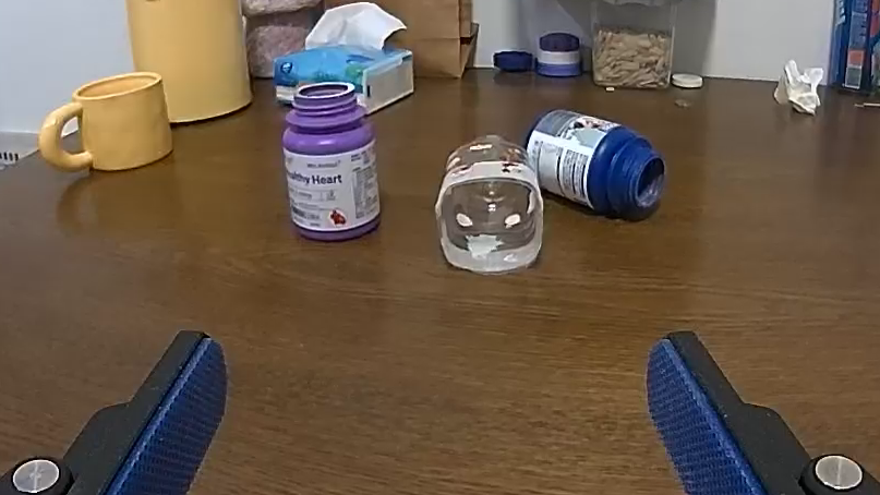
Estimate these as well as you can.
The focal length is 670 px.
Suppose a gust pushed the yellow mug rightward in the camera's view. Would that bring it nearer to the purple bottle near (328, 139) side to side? Yes.
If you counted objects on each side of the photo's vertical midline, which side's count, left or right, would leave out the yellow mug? Right.
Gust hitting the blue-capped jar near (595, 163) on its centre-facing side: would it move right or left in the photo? Right.
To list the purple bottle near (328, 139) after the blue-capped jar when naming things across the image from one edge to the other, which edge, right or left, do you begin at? Right.
